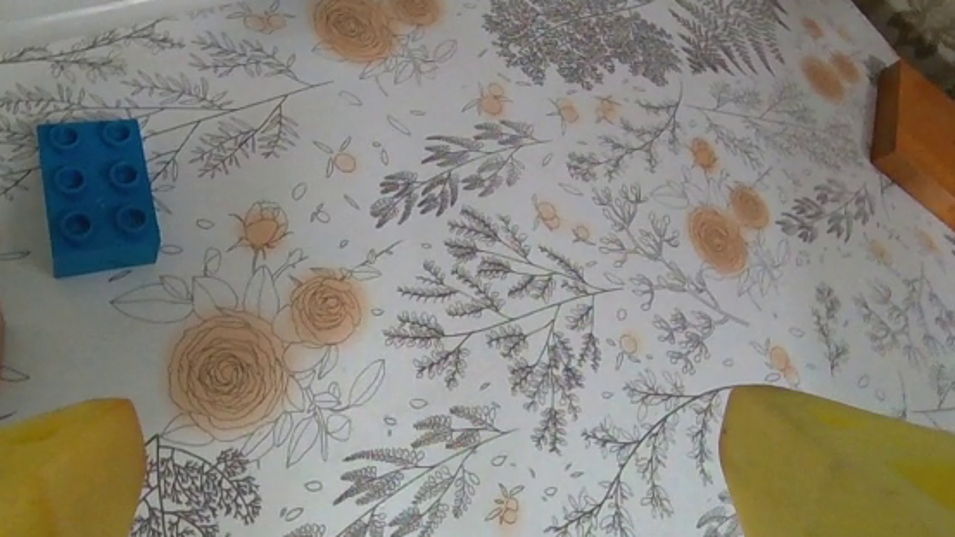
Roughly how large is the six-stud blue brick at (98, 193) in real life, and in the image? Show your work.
Physical span ≈ 5.0 cm
Endpoints: (89, 121), (109, 269)
Apparent span = √((109 − 89)² + (269 − 121)²) = 149 px
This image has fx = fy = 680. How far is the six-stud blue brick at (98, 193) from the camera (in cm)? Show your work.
Depth = focal length × physical span / apparent span = 680 × 5.0 / 149 = 22.8 cm
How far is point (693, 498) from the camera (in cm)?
27.3
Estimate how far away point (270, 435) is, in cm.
22.1
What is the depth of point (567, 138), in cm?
34.7
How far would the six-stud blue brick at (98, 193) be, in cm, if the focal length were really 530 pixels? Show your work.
Depth = focal length × physical span / apparent span = 530 × 5.0 / 149 = 17.8 cm
